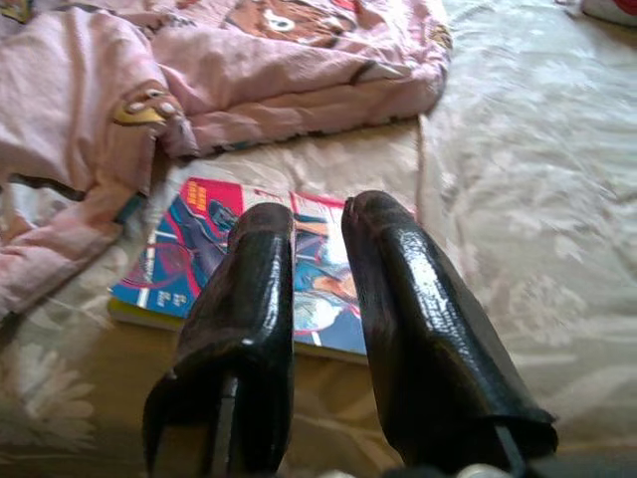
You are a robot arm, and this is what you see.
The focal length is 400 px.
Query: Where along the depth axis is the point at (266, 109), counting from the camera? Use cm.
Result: 42.3
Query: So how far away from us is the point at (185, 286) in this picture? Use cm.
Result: 28.3
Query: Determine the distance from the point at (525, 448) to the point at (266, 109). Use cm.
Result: 40.6
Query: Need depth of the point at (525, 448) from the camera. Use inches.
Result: 2.5
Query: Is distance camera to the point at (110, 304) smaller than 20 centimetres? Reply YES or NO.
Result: NO
